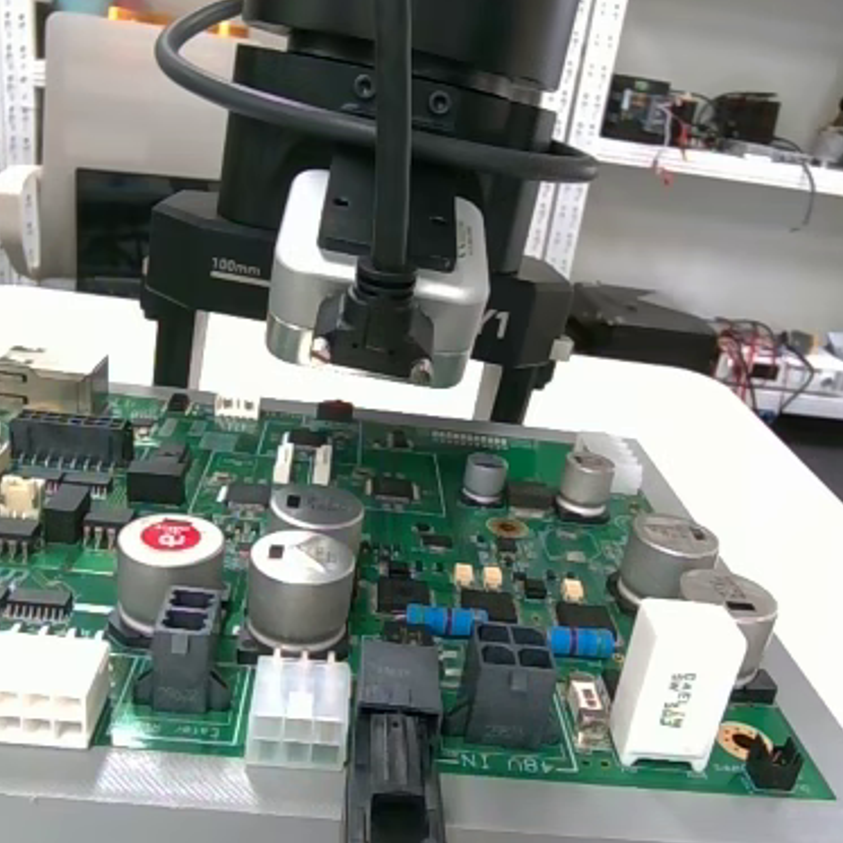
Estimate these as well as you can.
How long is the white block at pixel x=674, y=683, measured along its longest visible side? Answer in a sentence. I'd guess 23 mm.
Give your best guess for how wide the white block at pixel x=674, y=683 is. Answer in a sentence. I'd say 15 mm.
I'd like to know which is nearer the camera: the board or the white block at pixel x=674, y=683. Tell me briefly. The white block, by the look of it.
